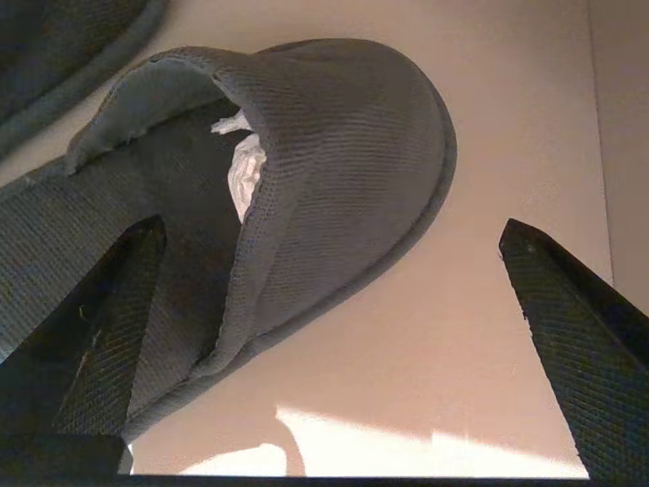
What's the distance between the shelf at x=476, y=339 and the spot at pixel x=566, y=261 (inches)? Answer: 5.9 inches
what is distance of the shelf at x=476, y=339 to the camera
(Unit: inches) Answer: 9.4 inches
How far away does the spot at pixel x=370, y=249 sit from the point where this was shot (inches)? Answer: 8.0 inches
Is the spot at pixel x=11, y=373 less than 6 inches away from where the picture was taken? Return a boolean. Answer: true
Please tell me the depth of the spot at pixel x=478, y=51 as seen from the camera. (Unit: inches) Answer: 11.6 inches
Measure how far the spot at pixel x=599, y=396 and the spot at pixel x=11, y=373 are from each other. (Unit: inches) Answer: 4.0 inches
